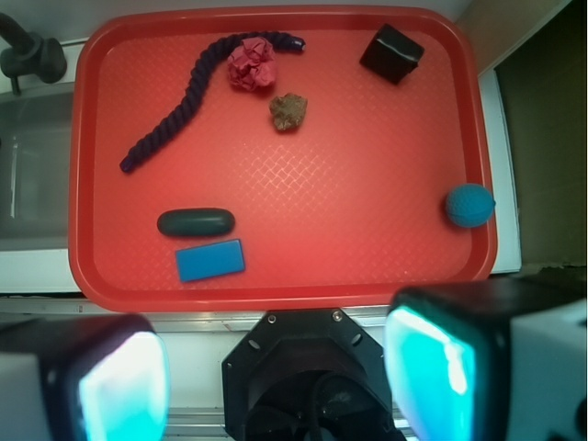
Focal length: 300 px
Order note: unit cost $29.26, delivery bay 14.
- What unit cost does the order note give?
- The unit cost given is $29.26.
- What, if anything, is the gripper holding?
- The gripper isn't holding anything.
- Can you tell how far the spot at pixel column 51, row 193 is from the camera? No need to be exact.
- Estimated at 30 cm.
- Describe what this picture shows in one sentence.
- A gripper with two glowing blue-green fingertips is over a red tray holding a dark twisted rope, a crumpled pinkish-red ball, a small brown lump, a black block, a blue ball, a dark rounded bar and a blue block.
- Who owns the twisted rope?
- The photo can't tell who owns the rope.
